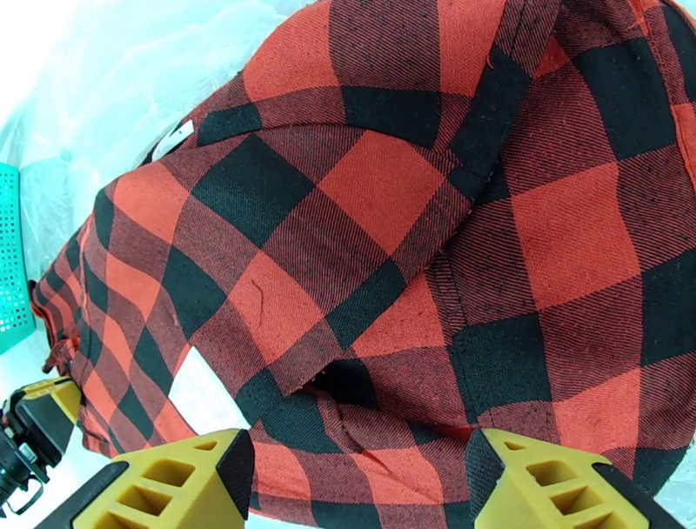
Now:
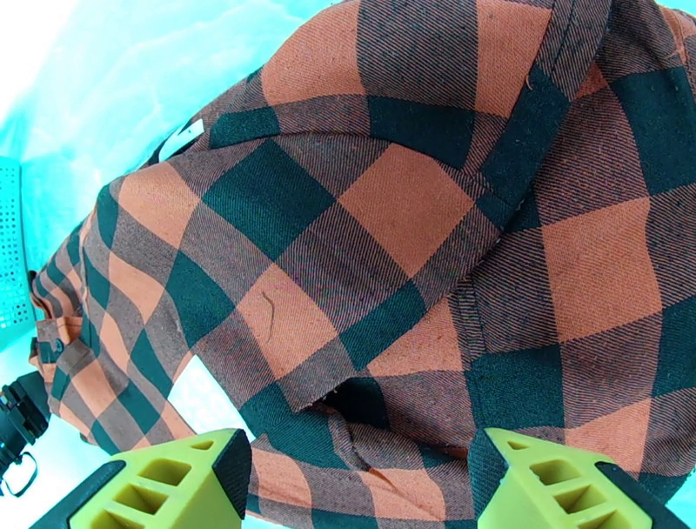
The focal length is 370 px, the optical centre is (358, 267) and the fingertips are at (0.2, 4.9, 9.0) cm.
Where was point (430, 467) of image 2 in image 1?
[422, 444]
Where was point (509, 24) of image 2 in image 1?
[467, 10]
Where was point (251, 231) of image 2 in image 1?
[238, 221]
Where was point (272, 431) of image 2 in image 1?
[265, 416]
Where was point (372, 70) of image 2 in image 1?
[344, 62]
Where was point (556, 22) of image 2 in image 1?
[512, 3]
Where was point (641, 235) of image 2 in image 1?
[612, 200]
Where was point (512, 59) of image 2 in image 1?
[473, 41]
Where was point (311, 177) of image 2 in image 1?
[292, 166]
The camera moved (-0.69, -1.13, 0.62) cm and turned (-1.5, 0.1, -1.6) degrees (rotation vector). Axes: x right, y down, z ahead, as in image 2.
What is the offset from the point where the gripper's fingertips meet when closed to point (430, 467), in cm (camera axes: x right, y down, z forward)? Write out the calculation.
Match in image 1: (422, 444)
Lens distortion: too large to triangulate
Depth: about 13.1 cm
Right of the camera: about 2.9 cm
Down from the camera: about 8.2 cm
Offset = (right, down, depth) - fingertips = (2.9, 8.2, 13.1) - (0.2, 4.9, 9.0) = (2.7, 3.3, 4.1) cm
Between the fingers? no
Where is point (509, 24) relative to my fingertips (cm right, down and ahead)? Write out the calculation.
Match in image 1: (467, 10)
Lens distortion: too large to triangulate
Depth: about 7.8 cm
Right of the camera: about 4.3 cm
Down from the camera: about -6.8 cm
Offset = (right, down, depth) - fingertips = (4.3, -6.8, 7.8) - (0.2, 4.9, 9.0) = (4.1, -11.7, -1.2) cm
Between the fingers? no
